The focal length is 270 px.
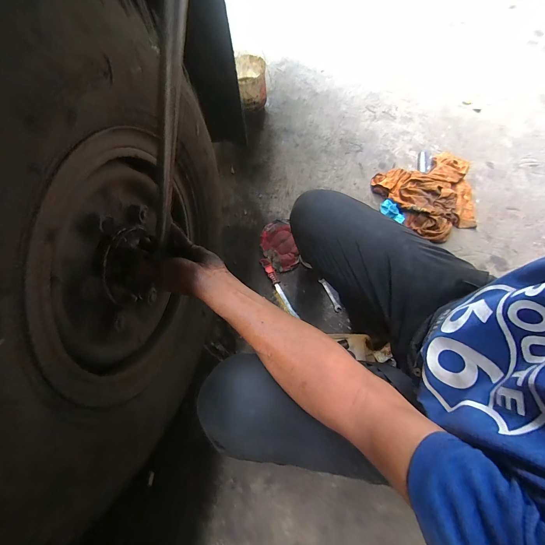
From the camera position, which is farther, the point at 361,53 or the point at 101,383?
the point at 361,53

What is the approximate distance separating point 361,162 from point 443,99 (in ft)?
2.156

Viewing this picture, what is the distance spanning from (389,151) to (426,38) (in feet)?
1.436

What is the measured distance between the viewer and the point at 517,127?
3.378 feet

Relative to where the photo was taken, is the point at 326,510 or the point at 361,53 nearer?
the point at 326,510

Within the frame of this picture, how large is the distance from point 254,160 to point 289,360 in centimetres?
90.1

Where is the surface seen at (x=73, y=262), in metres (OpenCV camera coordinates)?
(-0.260, -0.013, 0.357)

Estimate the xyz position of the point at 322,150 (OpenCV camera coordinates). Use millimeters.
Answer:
(192, -463, 1040)

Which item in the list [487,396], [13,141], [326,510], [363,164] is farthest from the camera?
[363,164]

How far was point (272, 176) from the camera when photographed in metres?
1.011

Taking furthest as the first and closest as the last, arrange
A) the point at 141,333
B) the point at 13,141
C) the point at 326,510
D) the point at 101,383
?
the point at 326,510
the point at 141,333
the point at 101,383
the point at 13,141

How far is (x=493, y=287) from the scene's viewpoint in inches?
12.15

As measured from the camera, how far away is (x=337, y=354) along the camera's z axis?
1.093 ft

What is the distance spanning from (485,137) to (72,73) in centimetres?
129.6

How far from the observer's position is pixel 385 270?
45.6 cm

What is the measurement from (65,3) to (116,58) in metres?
0.058

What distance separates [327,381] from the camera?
0.310 metres

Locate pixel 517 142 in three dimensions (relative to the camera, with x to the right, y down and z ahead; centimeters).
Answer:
(91.5, -48.5, 101.9)

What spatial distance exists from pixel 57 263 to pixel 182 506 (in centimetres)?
67.4

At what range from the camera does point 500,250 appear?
0.873m

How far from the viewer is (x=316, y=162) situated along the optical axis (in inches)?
40.53

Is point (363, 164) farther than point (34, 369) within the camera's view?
Yes

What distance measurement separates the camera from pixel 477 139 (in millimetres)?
1029
